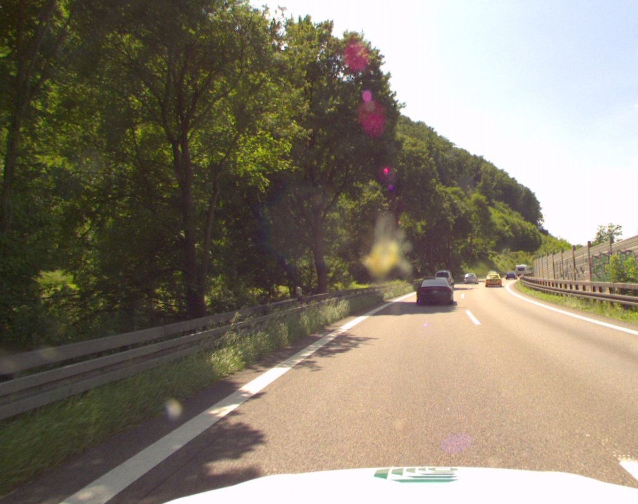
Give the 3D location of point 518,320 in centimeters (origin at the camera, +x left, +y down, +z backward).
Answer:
(-685, 228, -1660)

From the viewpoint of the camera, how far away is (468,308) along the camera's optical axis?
22.8 meters

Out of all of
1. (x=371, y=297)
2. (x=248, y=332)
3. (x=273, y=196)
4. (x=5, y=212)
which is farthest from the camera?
(x=273, y=196)

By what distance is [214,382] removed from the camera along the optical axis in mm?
7807

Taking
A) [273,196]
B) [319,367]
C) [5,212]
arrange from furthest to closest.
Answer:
[273,196] > [5,212] > [319,367]

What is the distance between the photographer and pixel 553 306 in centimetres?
2314

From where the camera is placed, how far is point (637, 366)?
769cm

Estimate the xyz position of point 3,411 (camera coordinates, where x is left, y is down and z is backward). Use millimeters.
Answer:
(2610, 1352, -4912)

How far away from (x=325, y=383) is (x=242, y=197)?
2022cm

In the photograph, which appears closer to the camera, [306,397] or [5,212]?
[306,397]

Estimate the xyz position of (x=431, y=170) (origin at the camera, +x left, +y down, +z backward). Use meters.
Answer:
(-12.70, -8.81, -55.60)

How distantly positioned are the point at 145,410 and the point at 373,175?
2706cm

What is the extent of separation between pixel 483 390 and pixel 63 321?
23.8ft

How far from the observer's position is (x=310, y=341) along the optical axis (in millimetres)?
12395

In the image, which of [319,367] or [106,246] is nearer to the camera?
[319,367]

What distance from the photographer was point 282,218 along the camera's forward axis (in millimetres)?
31200

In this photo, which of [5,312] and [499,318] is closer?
[5,312]

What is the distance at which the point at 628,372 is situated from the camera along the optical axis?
23.8ft

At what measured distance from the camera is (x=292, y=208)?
34.4 metres

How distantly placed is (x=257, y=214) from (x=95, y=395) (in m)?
23.3

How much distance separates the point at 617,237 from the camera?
73.7 ft

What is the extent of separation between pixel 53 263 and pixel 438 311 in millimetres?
14940

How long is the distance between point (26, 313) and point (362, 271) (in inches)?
1801
